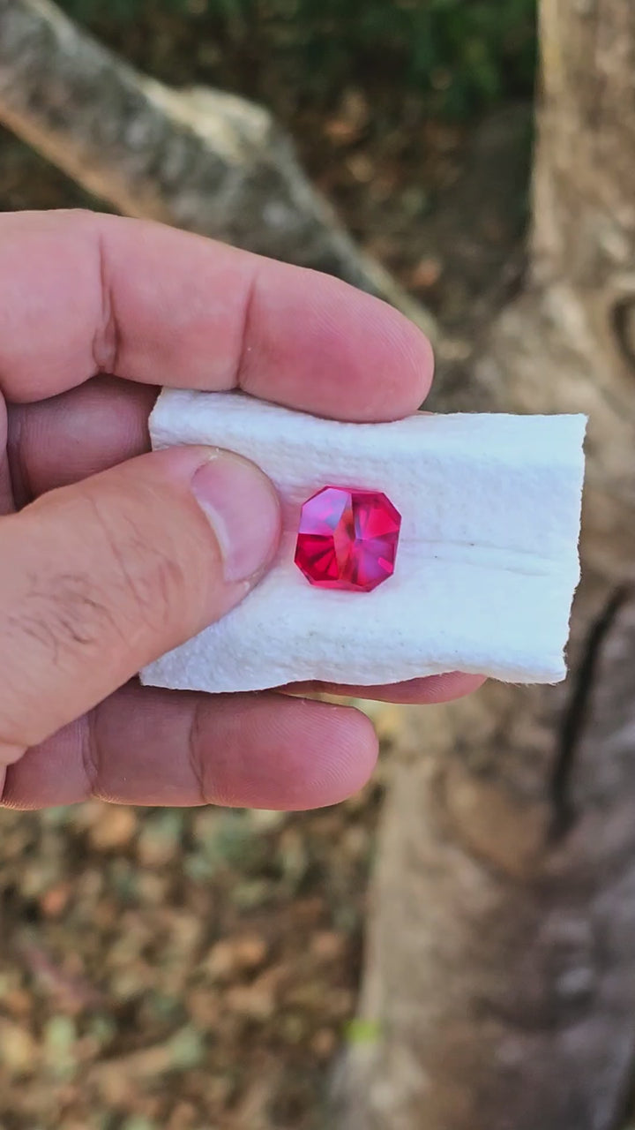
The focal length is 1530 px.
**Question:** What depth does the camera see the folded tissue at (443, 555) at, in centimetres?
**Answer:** About 22.6 centimetres

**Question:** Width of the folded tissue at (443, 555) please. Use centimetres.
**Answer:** About 3.7 centimetres

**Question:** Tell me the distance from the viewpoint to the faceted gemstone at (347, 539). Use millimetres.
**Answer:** About 219 millimetres

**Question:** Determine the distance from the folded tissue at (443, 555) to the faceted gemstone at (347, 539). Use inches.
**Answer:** About 0.6 inches

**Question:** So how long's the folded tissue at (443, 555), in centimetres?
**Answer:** About 6.6 centimetres

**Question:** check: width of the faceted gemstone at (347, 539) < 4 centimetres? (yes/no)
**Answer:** Yes

